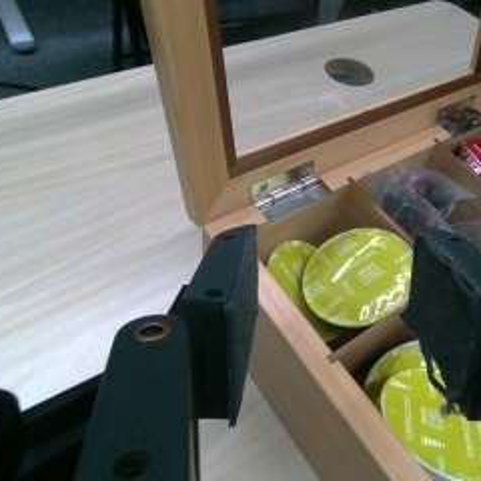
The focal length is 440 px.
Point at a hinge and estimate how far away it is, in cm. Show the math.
Location: (291, 189)
Endpoints: (281, 175), (296, 210)
Size in the image = √((296 - 281)² + (210 - 175)²) = 38 px
Actual size ≈ 1.9 cm
Distance = focal length × actual size / size in the image = 440 × 1.9 / 38 = 22.0 cm
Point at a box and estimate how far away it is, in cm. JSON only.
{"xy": [359, 79], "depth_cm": 44.7}
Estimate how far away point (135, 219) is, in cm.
28.0
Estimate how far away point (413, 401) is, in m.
0.171
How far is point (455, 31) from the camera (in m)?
0.524
